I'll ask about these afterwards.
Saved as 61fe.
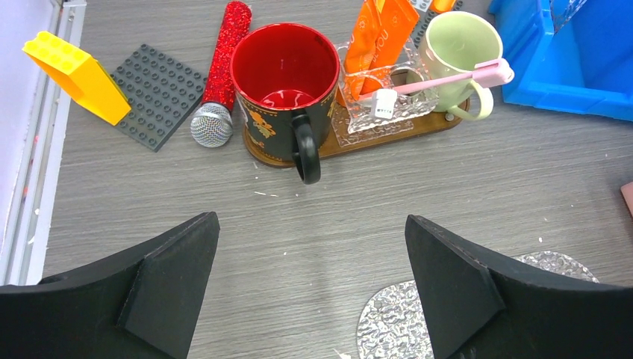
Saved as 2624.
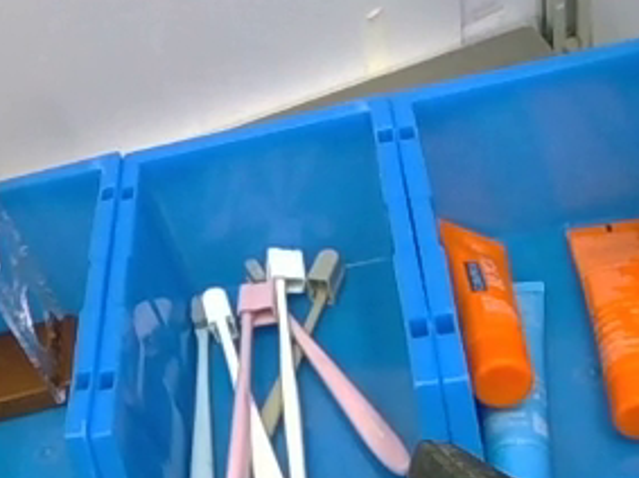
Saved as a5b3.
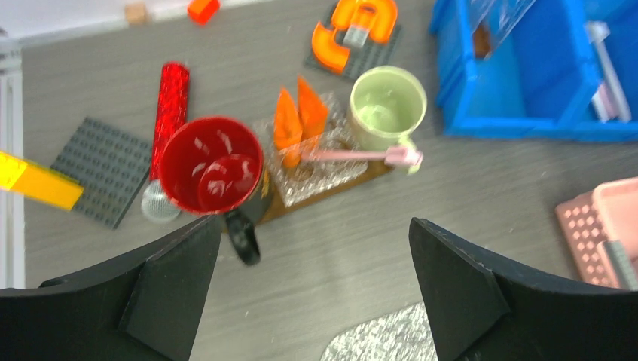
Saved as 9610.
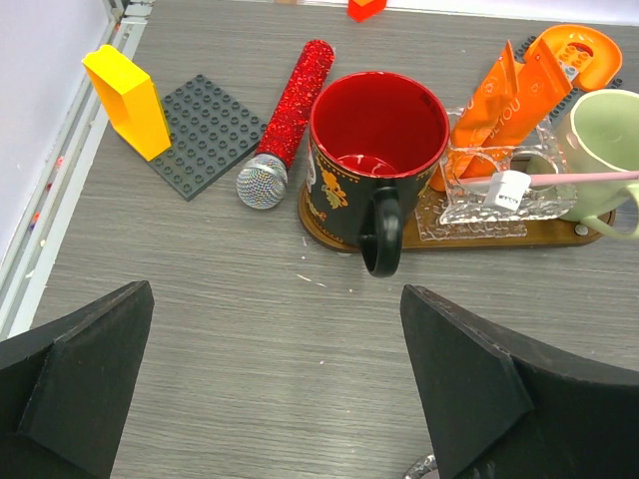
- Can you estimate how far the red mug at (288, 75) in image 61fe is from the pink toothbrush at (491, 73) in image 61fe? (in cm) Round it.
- around 22 cm
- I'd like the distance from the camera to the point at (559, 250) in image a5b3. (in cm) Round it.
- around 44 cm
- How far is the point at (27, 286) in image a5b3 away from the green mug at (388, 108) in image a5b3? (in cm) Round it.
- around 53 cm
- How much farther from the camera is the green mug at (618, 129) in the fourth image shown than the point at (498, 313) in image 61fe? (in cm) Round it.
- 33 cm
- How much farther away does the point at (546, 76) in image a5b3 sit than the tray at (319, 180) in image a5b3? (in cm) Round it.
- around 9 cm
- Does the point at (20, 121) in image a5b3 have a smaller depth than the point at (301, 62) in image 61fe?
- no
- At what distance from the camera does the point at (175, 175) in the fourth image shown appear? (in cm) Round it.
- around 44 cm
